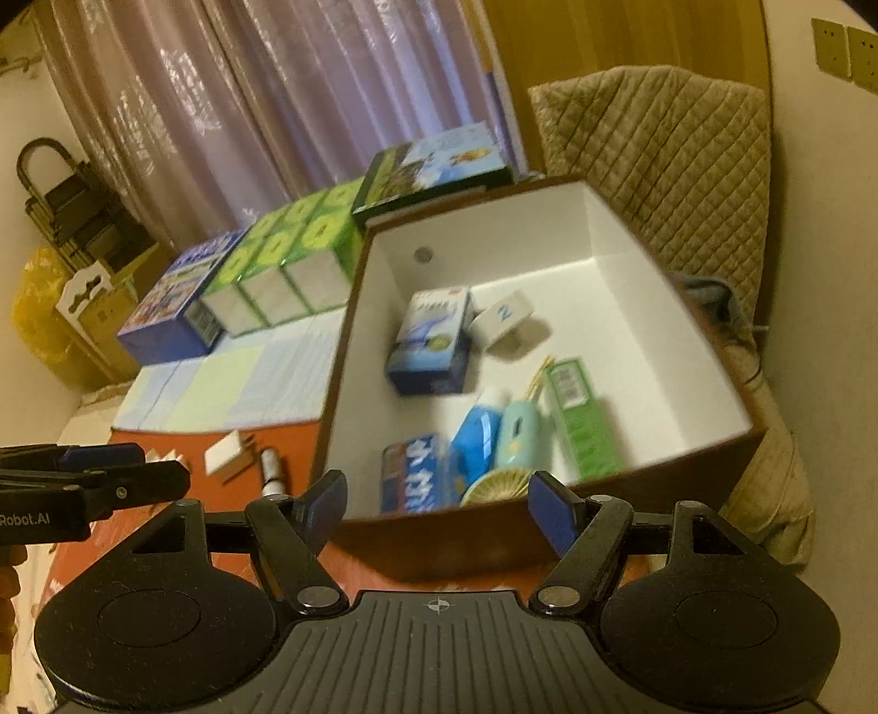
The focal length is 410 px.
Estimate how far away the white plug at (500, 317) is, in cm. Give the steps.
Physical size ~ 6.3 cm
Edge pixels: (474, 339), (526, 297)
Apparent size = sqrt((526 - 474)**2 + (339 - 297)**2) = 67 px
Depth = focal length * physical size / apparent size = 410 * 6.3 / 67 = 38.6 cm
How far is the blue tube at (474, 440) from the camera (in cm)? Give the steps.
Physical size ~ 7.9 cm
Edge pixels: (464, 481), (487, 389)
Apparent size = sqrt((487 - 464)**2 + (481 - 389)**2) = 95 px
Depth = focal length * physical size / apparent size = 410 * 7.9 / 95 = 34.1 cm
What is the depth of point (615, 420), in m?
0.315
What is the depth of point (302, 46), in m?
1.041
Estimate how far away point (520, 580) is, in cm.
25.5
